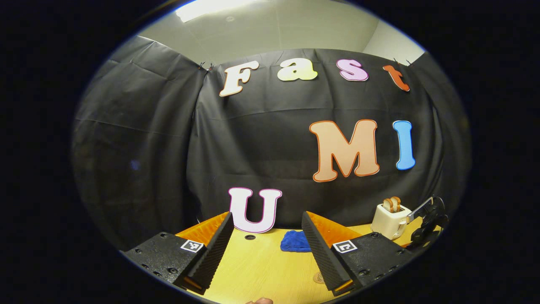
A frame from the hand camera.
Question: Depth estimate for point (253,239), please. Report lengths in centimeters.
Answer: 52.4 centimeters

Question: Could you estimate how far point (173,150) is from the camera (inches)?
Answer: 25.3 inches

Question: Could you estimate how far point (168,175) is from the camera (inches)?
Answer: 23.3 inches

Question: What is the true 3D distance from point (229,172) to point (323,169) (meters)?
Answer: 0.491 meters

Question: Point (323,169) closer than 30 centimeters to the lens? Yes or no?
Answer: no

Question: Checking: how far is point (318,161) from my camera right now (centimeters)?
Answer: 60.3 centimeters

